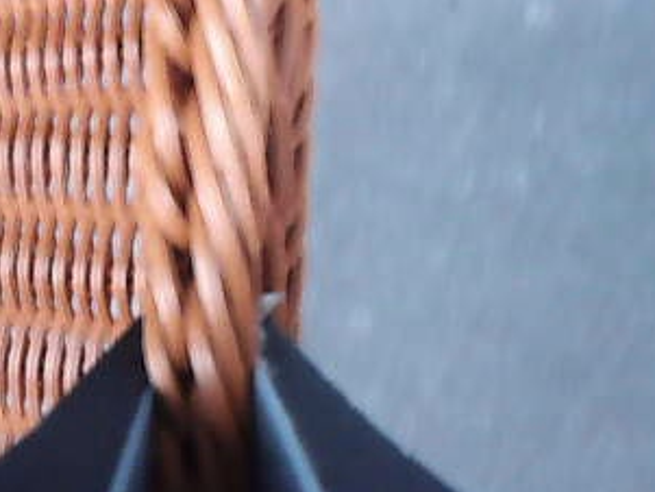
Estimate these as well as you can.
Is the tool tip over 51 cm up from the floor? no
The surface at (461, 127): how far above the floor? 0.0 cm
